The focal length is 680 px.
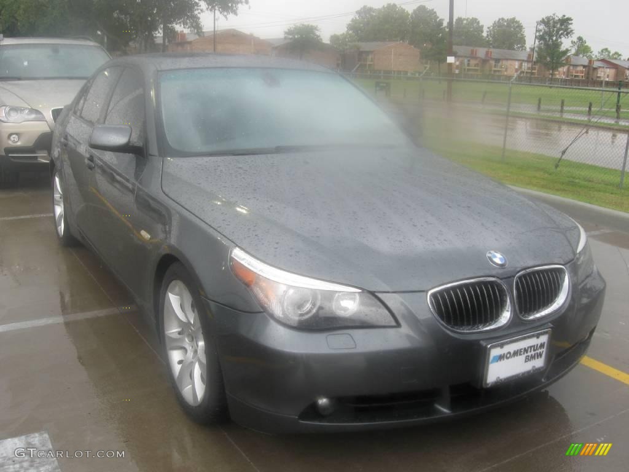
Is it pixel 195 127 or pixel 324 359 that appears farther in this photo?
pixel 195 127

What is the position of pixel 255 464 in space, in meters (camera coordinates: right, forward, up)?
(-0.24, 2.81, -0.94)

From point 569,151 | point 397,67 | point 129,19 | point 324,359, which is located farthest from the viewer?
point 397,67

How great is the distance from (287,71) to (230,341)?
236 cm

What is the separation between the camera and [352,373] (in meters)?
2.44

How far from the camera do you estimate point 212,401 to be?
2844mm

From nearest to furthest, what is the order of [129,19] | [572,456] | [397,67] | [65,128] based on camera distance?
[572,456]
[65,128]
[129,19]
[397,67]

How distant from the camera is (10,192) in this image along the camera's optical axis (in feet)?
27.4

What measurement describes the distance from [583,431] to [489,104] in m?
27.6

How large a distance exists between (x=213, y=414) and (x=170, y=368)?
450 mm

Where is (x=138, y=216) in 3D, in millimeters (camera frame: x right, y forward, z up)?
(-908, 3533, 103)

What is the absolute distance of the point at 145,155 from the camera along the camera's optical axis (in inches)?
145

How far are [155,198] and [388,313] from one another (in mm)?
1453

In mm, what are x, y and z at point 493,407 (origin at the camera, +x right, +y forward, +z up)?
(715, 2734, -685)

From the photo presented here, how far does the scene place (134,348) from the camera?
3.94 m

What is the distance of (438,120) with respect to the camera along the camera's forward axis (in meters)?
17.9

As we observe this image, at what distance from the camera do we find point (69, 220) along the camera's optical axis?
210 inches

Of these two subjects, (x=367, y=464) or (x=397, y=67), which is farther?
(x=397, y=67)

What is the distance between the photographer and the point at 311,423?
2545 mm

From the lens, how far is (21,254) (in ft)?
18.9

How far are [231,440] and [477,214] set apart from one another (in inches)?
58.0

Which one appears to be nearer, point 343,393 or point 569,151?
point 343,393

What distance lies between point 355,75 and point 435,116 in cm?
1081
